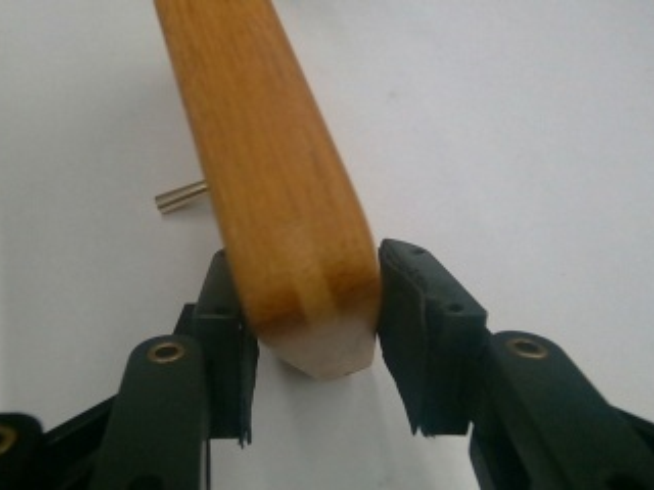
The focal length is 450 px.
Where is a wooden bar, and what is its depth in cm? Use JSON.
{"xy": [270, 172], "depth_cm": 7.5}
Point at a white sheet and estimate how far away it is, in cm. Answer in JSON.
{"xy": [544, 133], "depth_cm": 26.9}
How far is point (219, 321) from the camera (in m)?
0.073
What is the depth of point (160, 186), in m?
0.191
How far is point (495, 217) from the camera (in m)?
0.230
